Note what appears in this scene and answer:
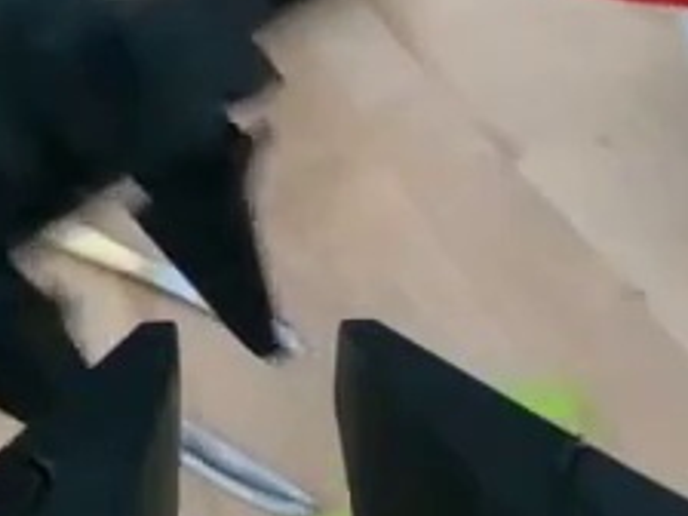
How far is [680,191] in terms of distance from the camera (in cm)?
44.0

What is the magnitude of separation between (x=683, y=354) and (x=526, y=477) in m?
0.339

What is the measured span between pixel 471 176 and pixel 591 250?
74 mm

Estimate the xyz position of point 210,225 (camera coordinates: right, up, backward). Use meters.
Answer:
(-0.047, 0.011, -0.340)

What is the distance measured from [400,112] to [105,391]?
461 millimetres

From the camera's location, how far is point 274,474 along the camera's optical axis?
42.1 cm

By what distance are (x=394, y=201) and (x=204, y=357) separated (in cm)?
11.9

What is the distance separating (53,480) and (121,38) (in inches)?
8.36

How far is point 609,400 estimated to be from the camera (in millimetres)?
392

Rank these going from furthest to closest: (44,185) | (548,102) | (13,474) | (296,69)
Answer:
(296,69)
(548,102)
(44,185)
(13,474)

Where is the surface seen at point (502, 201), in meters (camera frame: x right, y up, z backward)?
(0.069, 0.026, -0.471)

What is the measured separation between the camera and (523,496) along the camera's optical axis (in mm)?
71

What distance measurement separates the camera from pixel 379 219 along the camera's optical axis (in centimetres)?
49.1

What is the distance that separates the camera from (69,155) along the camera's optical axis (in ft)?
0.902

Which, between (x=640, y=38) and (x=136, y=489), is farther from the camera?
(x=640, y=38)

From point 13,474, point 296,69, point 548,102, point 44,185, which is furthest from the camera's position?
point 296,69

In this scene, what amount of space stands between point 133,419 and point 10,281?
181mm

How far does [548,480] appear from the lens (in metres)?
0.073

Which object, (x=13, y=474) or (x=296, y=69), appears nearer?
(x=13, y=474)

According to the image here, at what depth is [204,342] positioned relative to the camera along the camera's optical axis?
1.577 feet

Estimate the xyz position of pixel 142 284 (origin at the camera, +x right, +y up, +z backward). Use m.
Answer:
(-0.108, -0.014, -0.523)

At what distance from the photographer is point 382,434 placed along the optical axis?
93mm

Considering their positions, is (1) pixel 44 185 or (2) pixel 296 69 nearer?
(1) pixel 44 185
